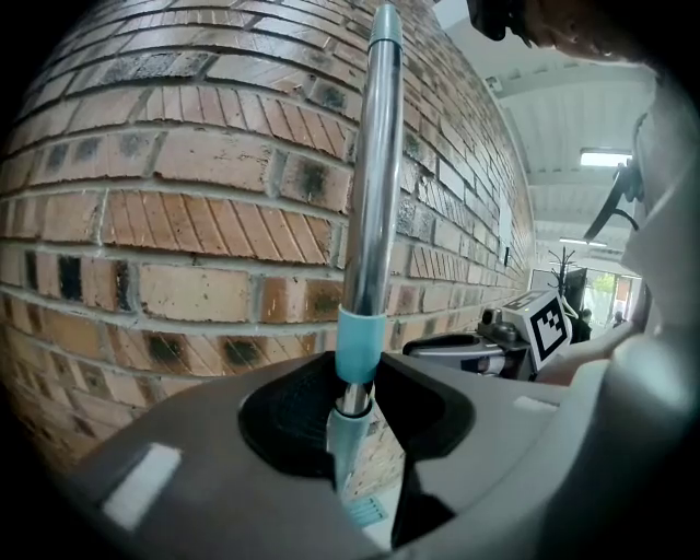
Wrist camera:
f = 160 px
Give the 3D distance separating the teal collar at x=358, y=343 and the shaft at x=372, y=197. Use meters. Answer in JSON.
Answer: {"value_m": 0.069}
Range to the surface at x=365, y=140 (meters)? Answer in JSON.
Answer: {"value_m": 0.065}
depth from camera for the teal collar at x=358, y=343
Use meters. Answer in JSON.
Answer: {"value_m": 0.078}
From this vantage point, how far off is the shaft at x=372, y=197 (meters)? Answer in JSON.
Answer: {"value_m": 0.068}
Depth of the surface at x=233, y=266 from the viewer (meters)? Answer in JSON.
Answer: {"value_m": 0.130}
